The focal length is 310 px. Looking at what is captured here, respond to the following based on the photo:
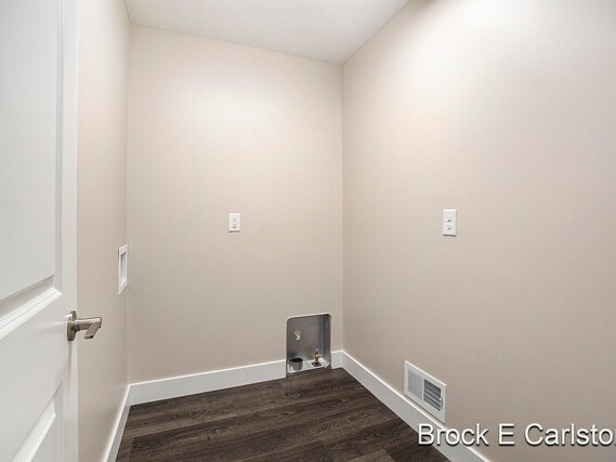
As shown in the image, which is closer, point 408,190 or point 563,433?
point 563,433

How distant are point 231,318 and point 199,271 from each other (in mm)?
409

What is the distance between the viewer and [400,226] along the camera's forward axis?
1884 millimetres

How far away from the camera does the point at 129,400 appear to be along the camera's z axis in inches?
75.4

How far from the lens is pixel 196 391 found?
2.09 meters

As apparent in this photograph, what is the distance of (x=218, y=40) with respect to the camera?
2115mm

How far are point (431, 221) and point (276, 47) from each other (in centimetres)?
164

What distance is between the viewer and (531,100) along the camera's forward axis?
119 centimetres

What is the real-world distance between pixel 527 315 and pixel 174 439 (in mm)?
1816

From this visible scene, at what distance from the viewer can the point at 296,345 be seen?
243 centimetres

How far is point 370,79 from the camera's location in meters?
2.14

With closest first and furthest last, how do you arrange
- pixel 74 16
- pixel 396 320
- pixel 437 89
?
pixel 74 16 < pixel 437 89 < pixel 396 320

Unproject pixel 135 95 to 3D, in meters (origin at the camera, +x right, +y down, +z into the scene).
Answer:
(-1.09, -0.85, 1.93)

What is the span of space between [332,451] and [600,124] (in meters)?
1.78

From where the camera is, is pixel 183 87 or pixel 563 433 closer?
pixel 563 433

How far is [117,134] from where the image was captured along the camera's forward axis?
1597mm

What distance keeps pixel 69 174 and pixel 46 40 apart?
263 millimetres

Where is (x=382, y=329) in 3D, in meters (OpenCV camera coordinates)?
(0.49, 0.65, 2.05)

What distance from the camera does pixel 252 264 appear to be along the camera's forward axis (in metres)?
2.24

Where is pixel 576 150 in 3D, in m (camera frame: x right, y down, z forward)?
(0.92, -0.27, 1.07)

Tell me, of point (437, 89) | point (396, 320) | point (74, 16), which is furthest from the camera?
point (396, 320)

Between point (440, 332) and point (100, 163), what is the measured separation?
1.77 m

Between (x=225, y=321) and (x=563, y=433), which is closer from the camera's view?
(x=563, y=433)
